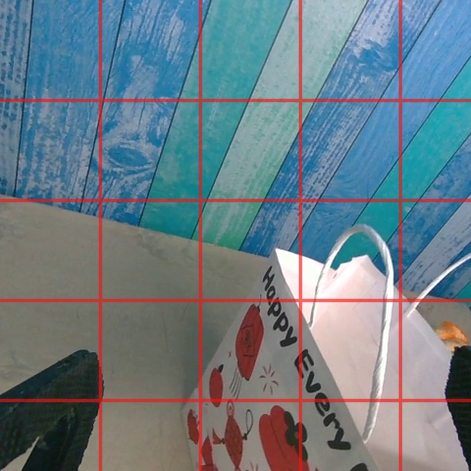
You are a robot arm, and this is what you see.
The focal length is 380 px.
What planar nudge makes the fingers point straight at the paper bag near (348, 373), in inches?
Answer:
Right: 2.8in; down: 8.3in
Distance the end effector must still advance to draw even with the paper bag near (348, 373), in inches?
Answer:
7.7in
